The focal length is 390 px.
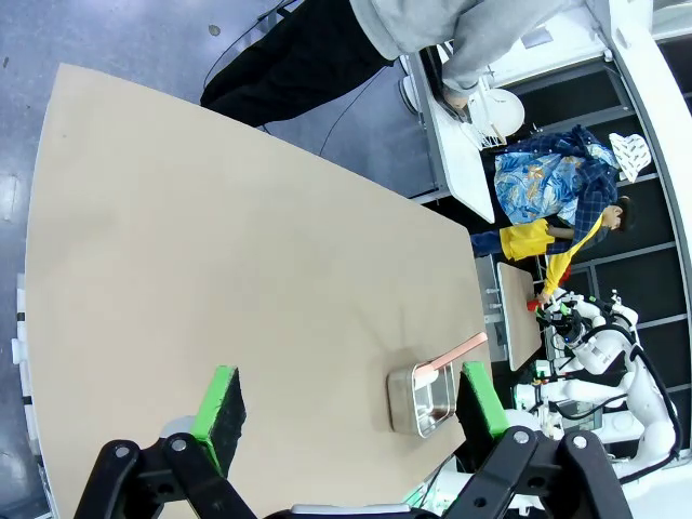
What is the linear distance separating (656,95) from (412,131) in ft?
8.78

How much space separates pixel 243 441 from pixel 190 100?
1.48 meters

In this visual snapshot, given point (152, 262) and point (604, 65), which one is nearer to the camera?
point (152, 262)

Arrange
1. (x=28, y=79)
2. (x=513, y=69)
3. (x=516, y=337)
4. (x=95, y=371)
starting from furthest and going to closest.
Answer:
(x=513, y=69) > (x=516, y=337) > (x=28, y=79) > (x=95, y=371)

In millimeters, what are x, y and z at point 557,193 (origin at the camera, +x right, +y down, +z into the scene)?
(1064, -364, 1752)

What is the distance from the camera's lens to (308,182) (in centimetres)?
57.6

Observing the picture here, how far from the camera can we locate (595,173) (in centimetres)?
160.1

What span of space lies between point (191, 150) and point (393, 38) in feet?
2.07

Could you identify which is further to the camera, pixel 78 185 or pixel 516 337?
pixel 516 337

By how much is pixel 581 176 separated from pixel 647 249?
7.513ft

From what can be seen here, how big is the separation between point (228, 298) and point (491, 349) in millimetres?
1859

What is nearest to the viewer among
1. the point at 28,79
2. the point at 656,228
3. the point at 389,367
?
the point at 389,367

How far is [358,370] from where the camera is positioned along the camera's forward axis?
58.6 cm

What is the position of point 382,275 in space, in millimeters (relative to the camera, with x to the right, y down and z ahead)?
(66, 17, 703)

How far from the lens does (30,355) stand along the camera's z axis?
234mm

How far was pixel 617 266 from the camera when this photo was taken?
3.27 meters

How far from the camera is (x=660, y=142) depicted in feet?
9.35

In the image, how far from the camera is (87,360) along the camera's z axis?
0.898 ft

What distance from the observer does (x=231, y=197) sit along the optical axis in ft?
1.47

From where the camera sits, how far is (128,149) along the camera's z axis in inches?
13.44

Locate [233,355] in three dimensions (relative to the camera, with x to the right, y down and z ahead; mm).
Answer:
(-121, 97, 405)

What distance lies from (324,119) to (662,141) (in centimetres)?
332.6
